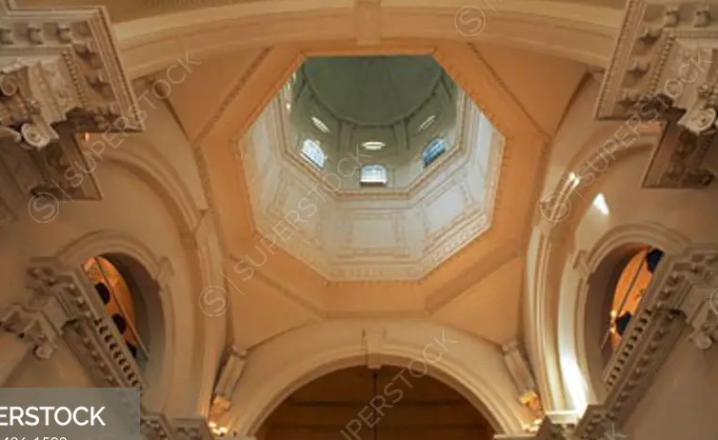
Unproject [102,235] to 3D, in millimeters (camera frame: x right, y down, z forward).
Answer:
(-3504, 217, 7690)

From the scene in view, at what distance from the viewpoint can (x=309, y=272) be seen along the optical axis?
43.4 feet

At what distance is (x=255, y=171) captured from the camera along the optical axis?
12685 mm

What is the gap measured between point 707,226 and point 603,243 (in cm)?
235

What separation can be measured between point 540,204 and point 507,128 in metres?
1.61

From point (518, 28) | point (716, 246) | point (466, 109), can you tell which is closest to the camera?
point (716, 246)

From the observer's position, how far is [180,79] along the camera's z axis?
8937 millimetres

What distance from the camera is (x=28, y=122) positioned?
491 cm

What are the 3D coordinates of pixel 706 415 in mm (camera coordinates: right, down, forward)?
(3845, 2167, 6059)

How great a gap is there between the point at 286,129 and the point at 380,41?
7.12 m

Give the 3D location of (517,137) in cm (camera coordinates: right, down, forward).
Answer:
(306, -158, 1068)

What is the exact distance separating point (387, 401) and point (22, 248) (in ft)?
43.6

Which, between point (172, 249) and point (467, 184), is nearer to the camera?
point (172, 249)

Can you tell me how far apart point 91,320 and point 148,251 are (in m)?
2.10

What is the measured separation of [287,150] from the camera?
48.4 ft

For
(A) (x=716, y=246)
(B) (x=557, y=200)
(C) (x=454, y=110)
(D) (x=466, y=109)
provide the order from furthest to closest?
(C) (x=454, y=110), (D) (x=466, y=109), (B) (x=557, y=200), (A) (x=716, y=246)

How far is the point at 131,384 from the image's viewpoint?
834cm

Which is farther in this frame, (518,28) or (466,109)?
(466,109)

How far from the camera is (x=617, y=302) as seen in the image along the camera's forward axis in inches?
364

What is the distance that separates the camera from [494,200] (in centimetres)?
1162

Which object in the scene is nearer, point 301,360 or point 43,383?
point 43,383

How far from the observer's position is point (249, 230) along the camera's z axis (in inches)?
485

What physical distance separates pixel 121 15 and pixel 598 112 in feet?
20.2
